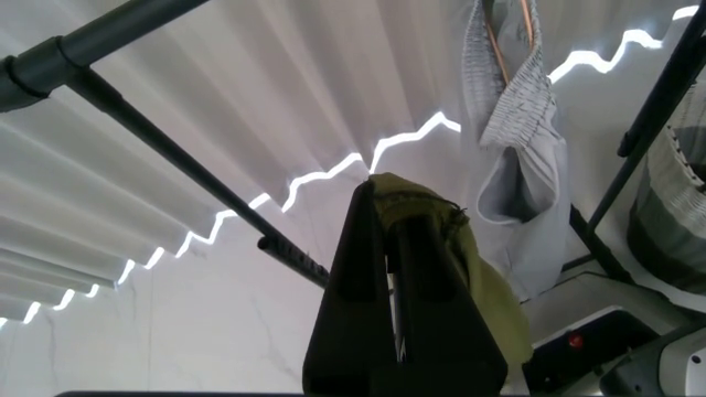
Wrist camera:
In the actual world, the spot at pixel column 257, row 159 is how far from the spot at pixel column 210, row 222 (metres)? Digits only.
0.4
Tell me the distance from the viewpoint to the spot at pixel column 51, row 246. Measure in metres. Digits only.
1.3
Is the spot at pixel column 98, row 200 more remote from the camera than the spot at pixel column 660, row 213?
Yes.
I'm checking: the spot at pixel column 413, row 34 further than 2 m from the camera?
No.
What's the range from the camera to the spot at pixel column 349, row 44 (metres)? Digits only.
1.1
